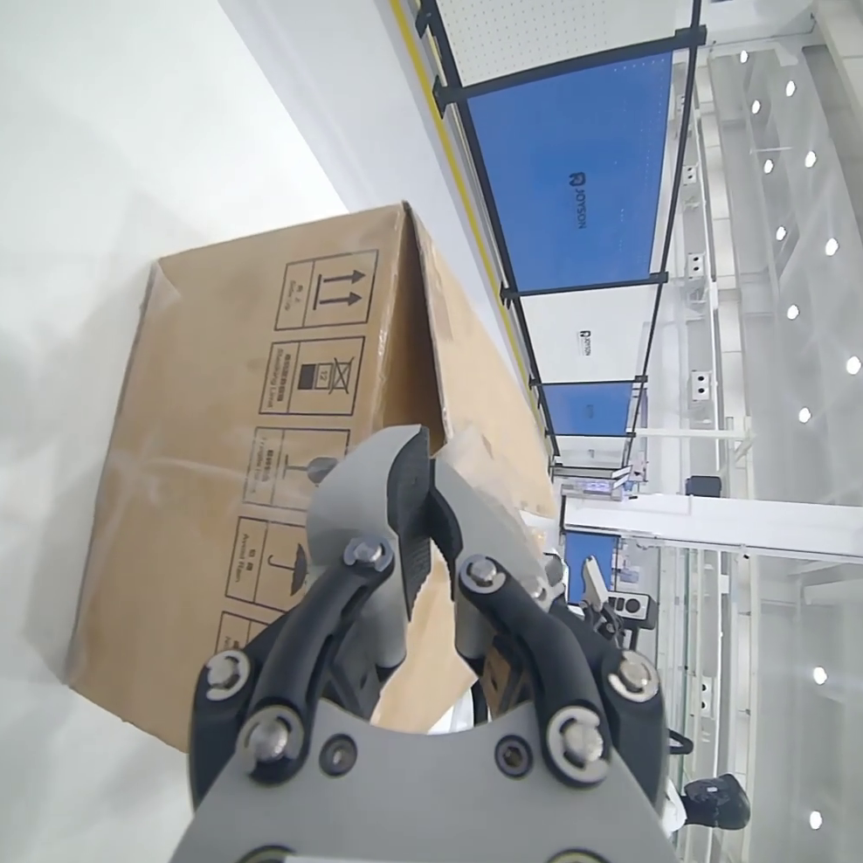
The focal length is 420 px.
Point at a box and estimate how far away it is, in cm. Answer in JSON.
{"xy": [279, 347], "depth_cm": 18.2}
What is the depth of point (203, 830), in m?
0.051
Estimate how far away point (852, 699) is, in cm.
399.7
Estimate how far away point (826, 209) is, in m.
4.462
